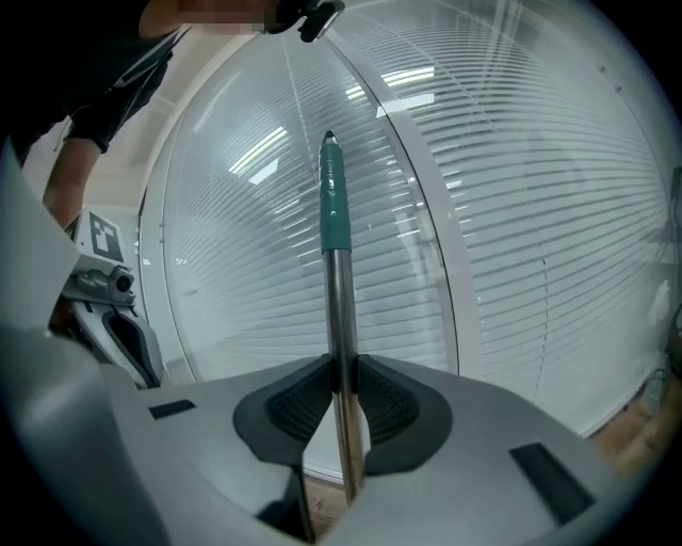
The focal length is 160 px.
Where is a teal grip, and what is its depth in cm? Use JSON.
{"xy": [331, 203], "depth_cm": 11.7}
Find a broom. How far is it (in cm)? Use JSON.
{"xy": [341, 299], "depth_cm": 10.6}
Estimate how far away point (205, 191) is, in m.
0.384
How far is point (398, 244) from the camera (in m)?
0.221
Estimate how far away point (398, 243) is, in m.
0.220
